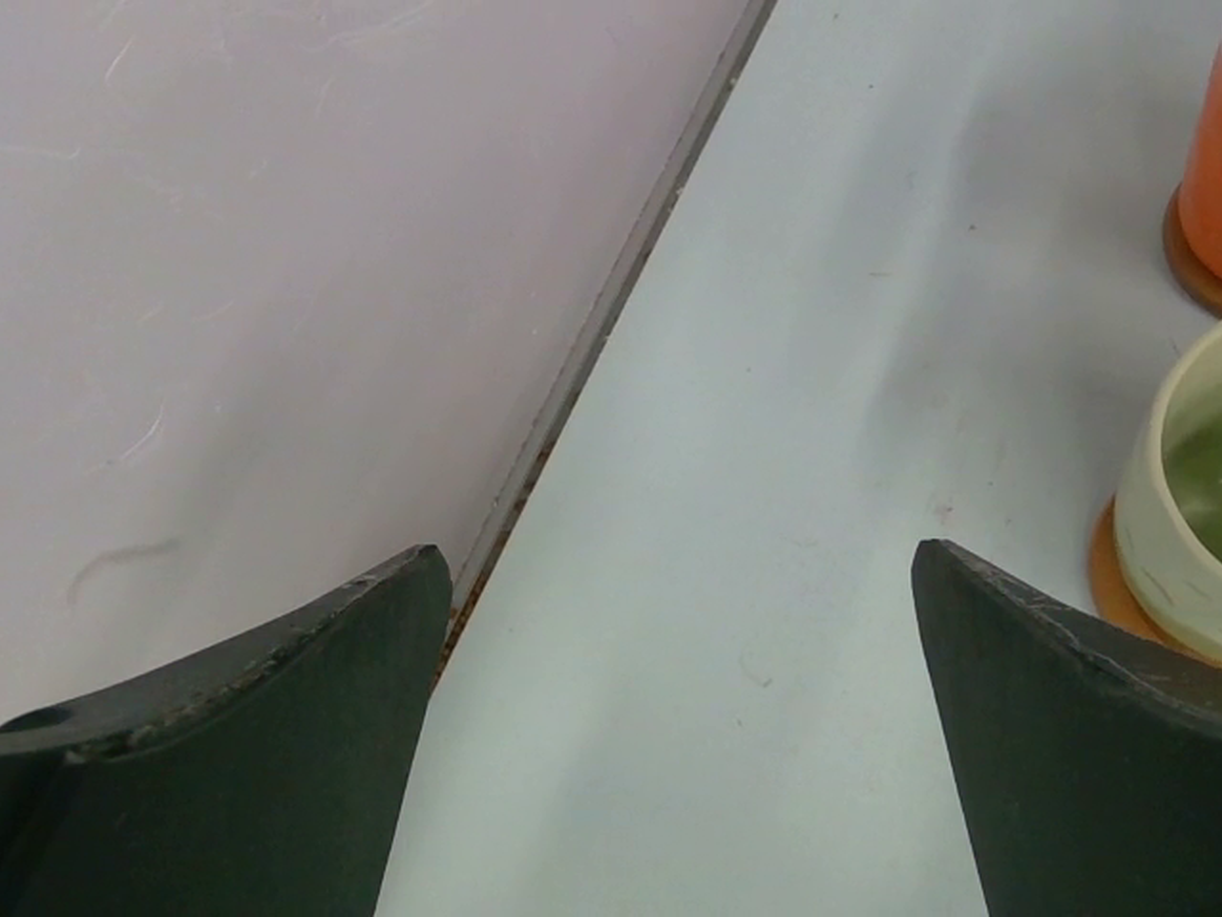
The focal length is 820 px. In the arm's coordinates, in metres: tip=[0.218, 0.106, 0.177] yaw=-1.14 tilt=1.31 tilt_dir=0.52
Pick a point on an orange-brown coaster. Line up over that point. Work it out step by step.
Orange-brown coaster: pixel (1110, 583)
Spot straight below the gripper: (834, 698)
Offset right in the image ≈ 0.096 m
Offset up in the image ≈ 0.031 m
Image right, in the arm's axes = (cos(yaw), sin(yaw)) = (cos(-1.14), sin(-1.14)) = (0.418, -0.909)
Image up, in the arm's axes = (-sin(yaw), cos(yaw)) = (0.909, 0.418)
Move = offset right · image right + offset up · image up = 0.096 · (0.418, -0.909) + 0.031 · (0.909, 0.418) = (0.068, -0.074) m
New position = tip + move = (0.218, 0.106) + (0.068, -0.074) = (0.286, 0.032) m
Length of the move = √(0.068² + (-0.074)²) = 0.100 m
Lined up before moving (within 0.02 m)? 0.100 ≥ 0.02, so no
